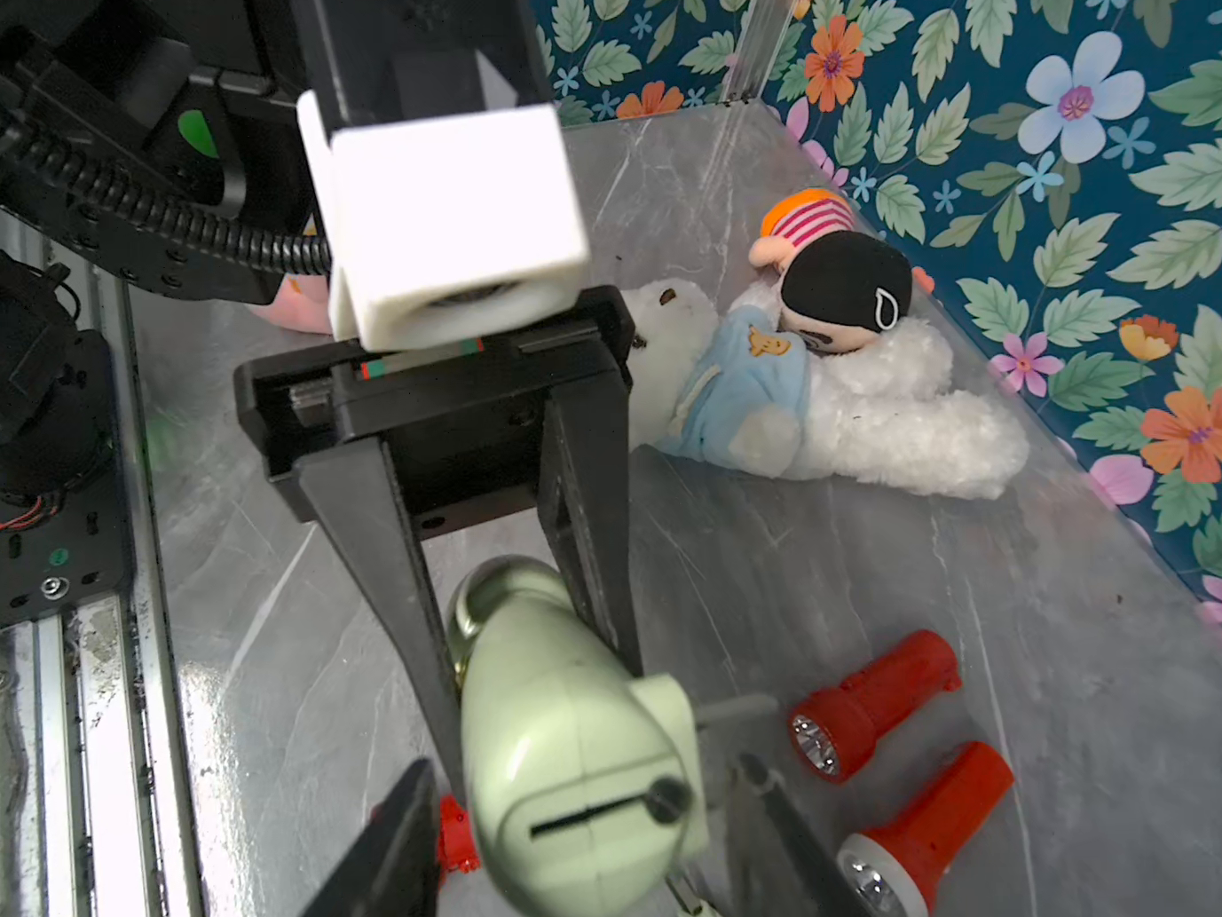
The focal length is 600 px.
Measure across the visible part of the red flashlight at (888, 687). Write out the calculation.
Real span ≈ 12.3 cm
Edges: (804, 757), (945, 641)
Span in the image = √((945 - 804)² + (757 - 641)²) = 183 px
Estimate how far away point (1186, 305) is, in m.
0.46
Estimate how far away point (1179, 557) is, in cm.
50.3
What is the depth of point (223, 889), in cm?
31.2
